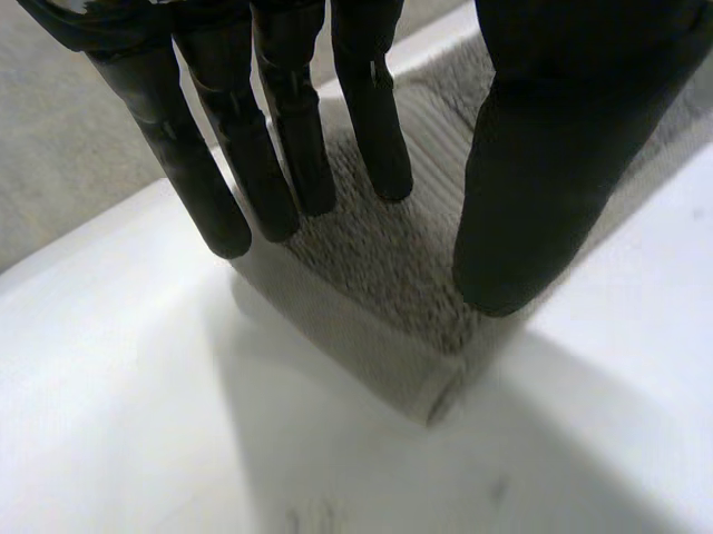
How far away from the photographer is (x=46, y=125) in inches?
20.45

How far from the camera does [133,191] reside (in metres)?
0.581

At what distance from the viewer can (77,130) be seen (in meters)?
0.534

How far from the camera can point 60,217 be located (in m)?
0.560

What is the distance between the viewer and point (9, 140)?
0.511m

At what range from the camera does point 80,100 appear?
1.719ft

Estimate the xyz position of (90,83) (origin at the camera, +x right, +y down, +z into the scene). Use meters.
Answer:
(-0.322, -0.226, 0.522)

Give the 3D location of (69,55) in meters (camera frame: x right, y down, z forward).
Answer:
(-0.336, -0.252, 0.505)

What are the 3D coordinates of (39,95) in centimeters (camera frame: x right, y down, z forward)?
(-37.2, -20.6, 50.7)

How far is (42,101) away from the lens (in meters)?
0.511

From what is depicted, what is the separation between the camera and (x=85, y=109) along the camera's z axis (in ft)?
1.737

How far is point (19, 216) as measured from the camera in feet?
1.777
